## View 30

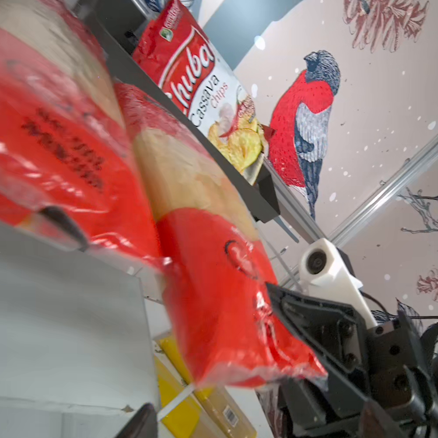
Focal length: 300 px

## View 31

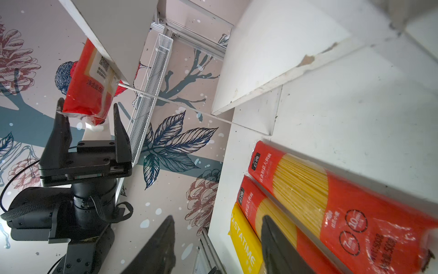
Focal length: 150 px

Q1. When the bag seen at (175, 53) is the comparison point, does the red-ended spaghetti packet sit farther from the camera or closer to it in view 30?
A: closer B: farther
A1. A

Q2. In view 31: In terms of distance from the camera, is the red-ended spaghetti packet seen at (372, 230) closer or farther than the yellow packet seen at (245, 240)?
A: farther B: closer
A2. B

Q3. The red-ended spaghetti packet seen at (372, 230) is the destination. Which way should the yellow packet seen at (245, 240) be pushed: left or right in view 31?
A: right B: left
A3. A

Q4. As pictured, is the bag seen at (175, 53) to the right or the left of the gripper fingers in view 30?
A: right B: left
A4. B

